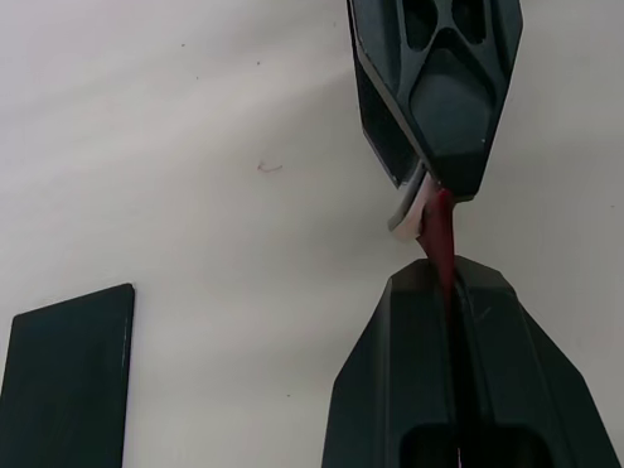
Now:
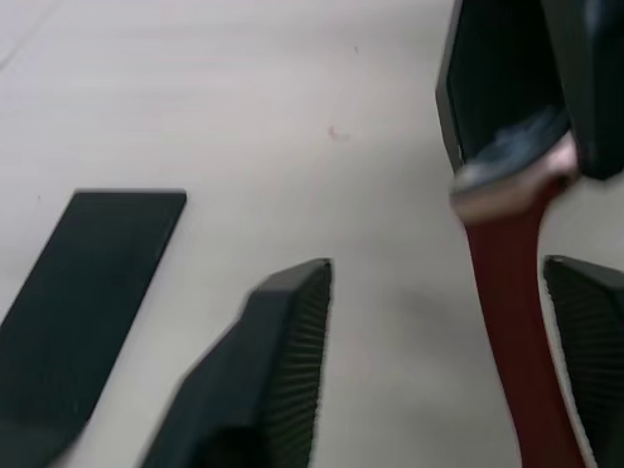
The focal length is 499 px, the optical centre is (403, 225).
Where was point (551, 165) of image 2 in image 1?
moved
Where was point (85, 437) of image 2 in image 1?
out of view
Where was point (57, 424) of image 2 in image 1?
out of view
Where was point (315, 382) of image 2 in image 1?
on the gripper
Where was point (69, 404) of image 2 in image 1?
out of view
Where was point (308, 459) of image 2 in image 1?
on the gripper
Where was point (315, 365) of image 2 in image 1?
on the gripper
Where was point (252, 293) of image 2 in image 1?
on the gripper
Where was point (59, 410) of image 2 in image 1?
out of view
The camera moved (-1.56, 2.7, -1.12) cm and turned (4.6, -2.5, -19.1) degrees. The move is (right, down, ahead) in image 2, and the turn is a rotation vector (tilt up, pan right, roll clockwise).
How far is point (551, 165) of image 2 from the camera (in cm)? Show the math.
In image 1: it moved, so can't triangulate
Estimated depth ~ 7.9 cm
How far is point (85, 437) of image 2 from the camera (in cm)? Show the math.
In image 1: out of view, so can't triangulate
Estimated depth ~ 17.8 cm
